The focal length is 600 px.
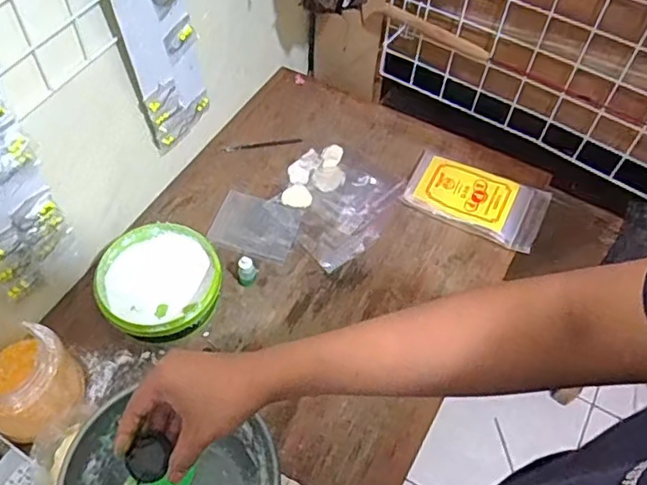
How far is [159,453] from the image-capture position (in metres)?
0.515

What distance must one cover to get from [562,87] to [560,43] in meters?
0.069

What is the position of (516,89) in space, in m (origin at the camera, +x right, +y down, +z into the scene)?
(0.295, -0.234, 0.934)

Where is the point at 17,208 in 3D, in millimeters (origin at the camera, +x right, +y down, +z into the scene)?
(-317, -35, 600)

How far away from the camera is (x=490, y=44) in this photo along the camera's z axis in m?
0.904

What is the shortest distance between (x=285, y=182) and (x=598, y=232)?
1.749ft

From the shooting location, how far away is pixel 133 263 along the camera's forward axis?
78.8 cm

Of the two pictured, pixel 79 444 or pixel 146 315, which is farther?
pixel 146 315

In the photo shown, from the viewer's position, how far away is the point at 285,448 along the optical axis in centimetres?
69.6

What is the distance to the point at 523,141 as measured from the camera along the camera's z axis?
98.6cm

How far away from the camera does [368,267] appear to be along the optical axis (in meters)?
0.844

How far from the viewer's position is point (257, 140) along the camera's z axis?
0.956 metres

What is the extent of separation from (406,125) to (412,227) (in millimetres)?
203

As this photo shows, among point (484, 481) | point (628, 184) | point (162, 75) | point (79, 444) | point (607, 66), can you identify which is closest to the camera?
point (79, 444)

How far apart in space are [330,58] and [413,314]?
2.454 feet

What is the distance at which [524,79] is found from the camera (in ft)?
2.994

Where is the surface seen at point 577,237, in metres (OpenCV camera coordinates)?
(0.427, -0.010, 1.042)

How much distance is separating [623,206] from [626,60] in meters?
0.249

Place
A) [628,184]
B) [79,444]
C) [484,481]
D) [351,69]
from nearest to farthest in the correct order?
[79,444]
[628,184]
[351,69]
[484,481]

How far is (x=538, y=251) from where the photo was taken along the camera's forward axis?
3.496ft

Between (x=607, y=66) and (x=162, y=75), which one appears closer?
(x=162, y=75)

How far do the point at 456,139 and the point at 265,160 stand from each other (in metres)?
0.309

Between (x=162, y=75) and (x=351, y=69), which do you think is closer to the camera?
(x=162, y=75)
